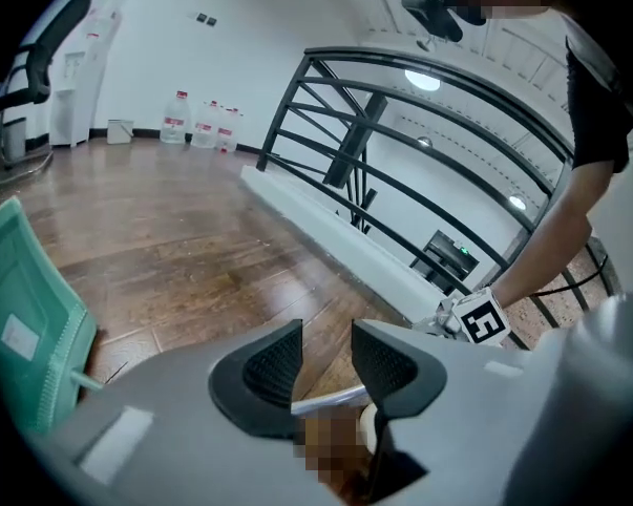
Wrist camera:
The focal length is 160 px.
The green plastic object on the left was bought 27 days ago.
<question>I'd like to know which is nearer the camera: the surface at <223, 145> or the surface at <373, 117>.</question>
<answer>The surface at <373, 117></answer>
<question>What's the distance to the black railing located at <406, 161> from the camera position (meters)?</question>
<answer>About 3.88 m</answer>
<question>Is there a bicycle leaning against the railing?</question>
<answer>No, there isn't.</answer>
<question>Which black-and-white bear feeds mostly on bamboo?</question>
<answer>The giant panda</answer>
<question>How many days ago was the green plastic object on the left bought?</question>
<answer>27 days ago</answer>
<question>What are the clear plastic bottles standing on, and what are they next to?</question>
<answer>The clear plastic bottles are on the wooden floor next to the white wall.</answer>
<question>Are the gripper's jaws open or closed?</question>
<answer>Open</answer>
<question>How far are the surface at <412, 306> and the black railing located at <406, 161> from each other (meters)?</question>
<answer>About 5.02 m</answer>
